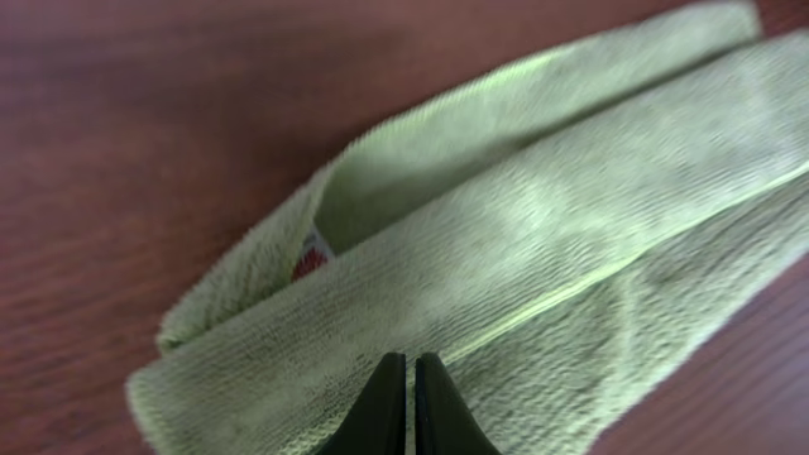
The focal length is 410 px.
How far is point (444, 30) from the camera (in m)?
0.190
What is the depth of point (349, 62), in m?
0.177
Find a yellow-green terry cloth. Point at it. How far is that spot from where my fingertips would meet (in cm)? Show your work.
Where the fingertips would meet: pixel (403, 373), depth: about 9.5 cm
Yellow-green terry cloth: pixel (558, 219), depth: about 14.2 cm
Ahead = object depth - fingertip depth = 14.2 - 9.5 = 4.7 cm
Right of the fingertips: about 5.3 cm
Down from the fingertips: about -3.7 cm
Total distance = sqrt(ahead^2 + right^2 + down^2) = sqrt(4.7^2 + 5.3^2 + (-3.7)^2) = 8.0 cm
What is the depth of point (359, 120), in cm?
17.0
